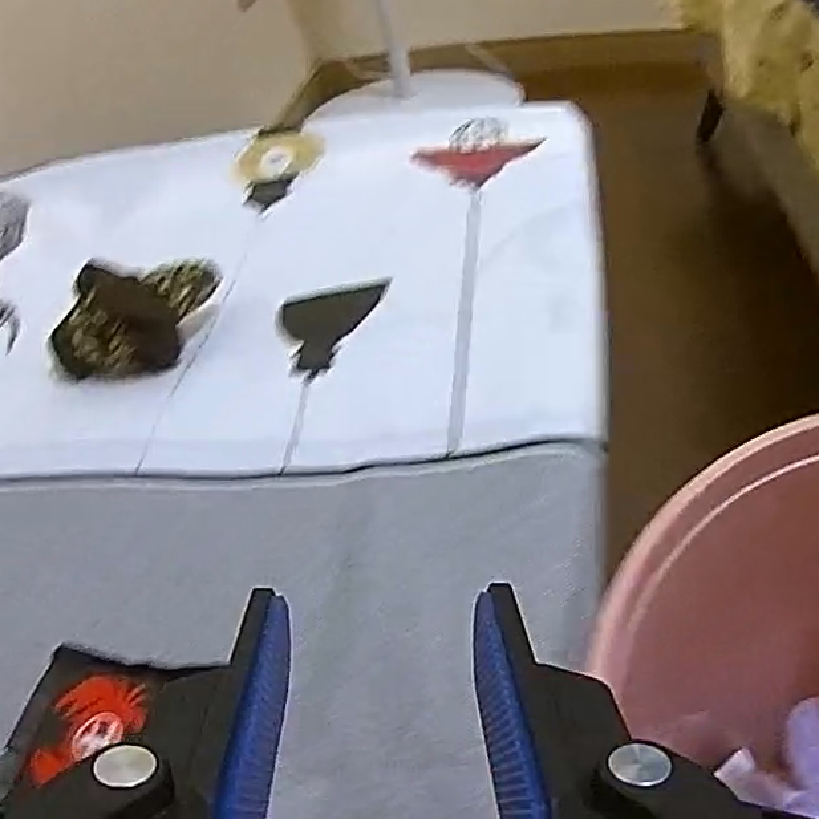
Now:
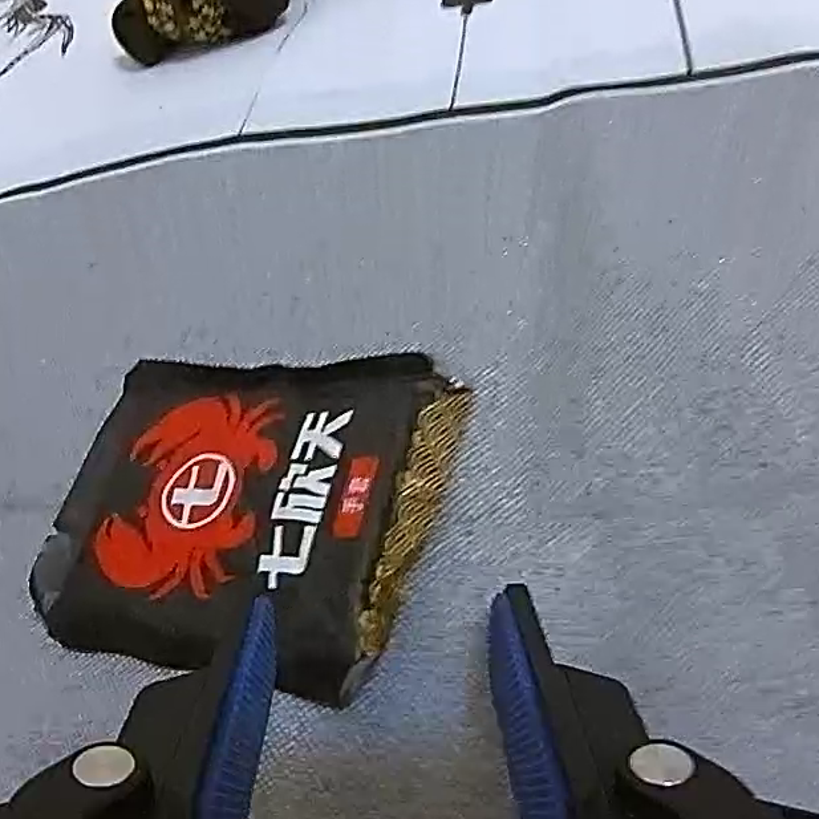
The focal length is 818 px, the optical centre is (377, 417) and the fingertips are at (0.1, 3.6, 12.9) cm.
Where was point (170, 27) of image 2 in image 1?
[92, 357]
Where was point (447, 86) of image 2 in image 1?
[284, 449]
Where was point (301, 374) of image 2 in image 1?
[163, 672]
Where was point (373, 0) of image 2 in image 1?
[247, 351]
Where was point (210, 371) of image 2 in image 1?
[106, 661]
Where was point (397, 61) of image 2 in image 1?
[254, 420]
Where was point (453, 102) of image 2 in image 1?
[286, 465]
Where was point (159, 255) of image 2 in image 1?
[72, 562]
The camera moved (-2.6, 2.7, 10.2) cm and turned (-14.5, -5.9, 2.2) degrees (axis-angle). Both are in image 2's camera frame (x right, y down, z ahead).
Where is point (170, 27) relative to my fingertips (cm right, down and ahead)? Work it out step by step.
In image 1: (92, 357)
Lens distortion: too large to triangulate
Depth: about 28.7 cm
Right of the camera: about -8.1 cm
Down from the camera: about -15.3 cm
From the fingertips = (right, down, depth) - fingertips = (-8.1, -15.3, 28.7) - (0.1, 3.6, 12.9) = (-8.2, -18.9, 15.8) cm
Between the fingers? no
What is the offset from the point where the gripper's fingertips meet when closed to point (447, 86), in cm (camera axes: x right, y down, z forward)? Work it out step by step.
In image 1: (284, 449)
Lens distortion: too large to triangulate
Depth: about 22.3 cm
Right of the camera: about 2.0 cm
Down from the camera: about -9.6 cm
From the fingertips = (right, down, depth) - fingertips = (2.0, -9.6, 22.3) - (0.1, 3.6, 12.9) = (1.9, -13.2, 9.4) cm
Between the fingers? no
